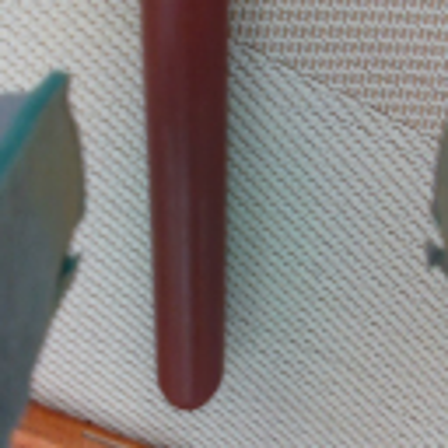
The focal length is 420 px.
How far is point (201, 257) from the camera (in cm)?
11.4
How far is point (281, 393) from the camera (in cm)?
14.3
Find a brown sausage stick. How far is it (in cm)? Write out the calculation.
Location: (187, 201)
Edges: (152, 204), (222, 204)
Span in pixels = 222 − 152 = 70 px
Actual span ≈ 1.8 cm
Distance = focal length × actual span ÷ span in pixels = 420 × 1.8 ÷ 70 = 10.8 cm
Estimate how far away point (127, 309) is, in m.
0.143
